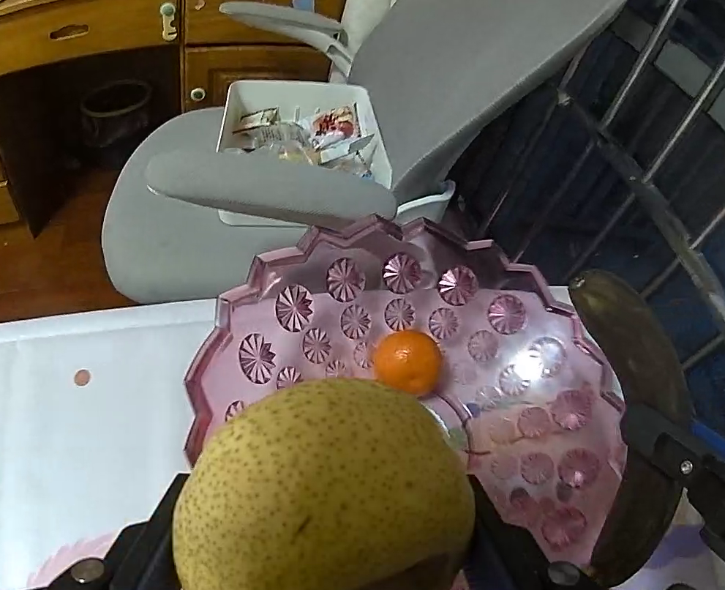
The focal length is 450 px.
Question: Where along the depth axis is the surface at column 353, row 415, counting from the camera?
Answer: 7.6 cm.

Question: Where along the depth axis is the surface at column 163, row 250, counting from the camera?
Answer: 57.7 cm.

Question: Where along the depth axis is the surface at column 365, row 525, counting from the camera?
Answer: 6.5 cm.

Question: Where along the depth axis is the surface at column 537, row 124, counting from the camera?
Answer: 72.4 cm.

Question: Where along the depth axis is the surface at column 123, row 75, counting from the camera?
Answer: 119.2 cm.

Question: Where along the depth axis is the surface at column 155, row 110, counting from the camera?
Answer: 128.3 cm.

